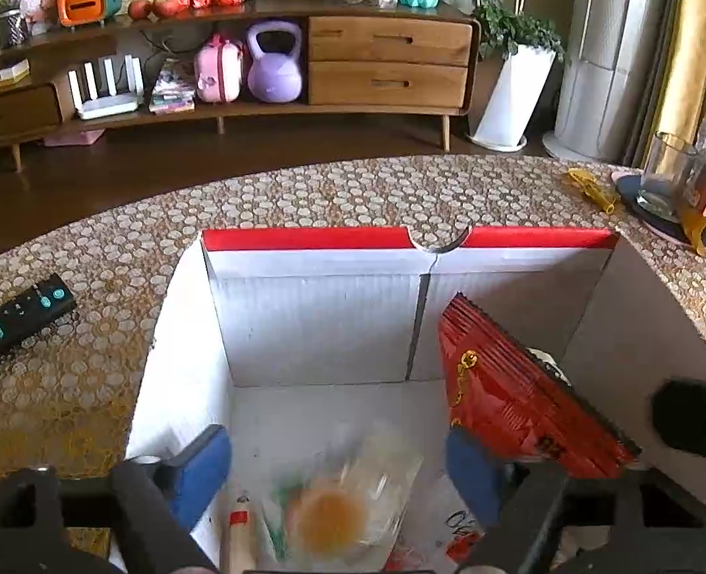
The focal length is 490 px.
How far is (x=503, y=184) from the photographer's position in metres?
0.468

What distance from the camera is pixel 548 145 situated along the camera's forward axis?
160.5cm

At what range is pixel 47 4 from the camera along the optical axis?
1.257 m

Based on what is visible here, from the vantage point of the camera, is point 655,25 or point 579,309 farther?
point 655,25

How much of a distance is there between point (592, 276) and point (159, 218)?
0.332 meters

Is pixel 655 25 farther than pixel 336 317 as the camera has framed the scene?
Yes

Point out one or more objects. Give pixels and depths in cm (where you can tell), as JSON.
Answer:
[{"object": "glass", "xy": [671, 177]}, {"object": "clear-wrapped orange snack", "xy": [335, 514]}, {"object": "yellow wrapper", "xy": [595, 191], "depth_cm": 45.7}, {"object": "patterned cloth", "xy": [15, 458]}, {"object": "red snack bag", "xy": [523, 392], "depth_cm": 16.8}]

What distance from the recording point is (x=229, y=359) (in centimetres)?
25.3

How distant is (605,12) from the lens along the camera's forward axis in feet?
4.047

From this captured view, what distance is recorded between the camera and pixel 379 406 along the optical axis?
26.4 centimetres

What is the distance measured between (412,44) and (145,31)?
85.7 centimetres

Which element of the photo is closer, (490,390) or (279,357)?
(490,390)

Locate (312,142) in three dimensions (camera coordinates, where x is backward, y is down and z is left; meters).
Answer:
(-1.529, -0.462, 0.128)

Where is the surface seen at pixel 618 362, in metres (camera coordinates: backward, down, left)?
(-0.223, 0.036, -0.135)

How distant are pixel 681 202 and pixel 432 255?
368mm

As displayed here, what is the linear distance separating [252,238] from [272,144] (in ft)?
4.604

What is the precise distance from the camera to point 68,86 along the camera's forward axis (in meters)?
1.355

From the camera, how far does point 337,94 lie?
1427mm
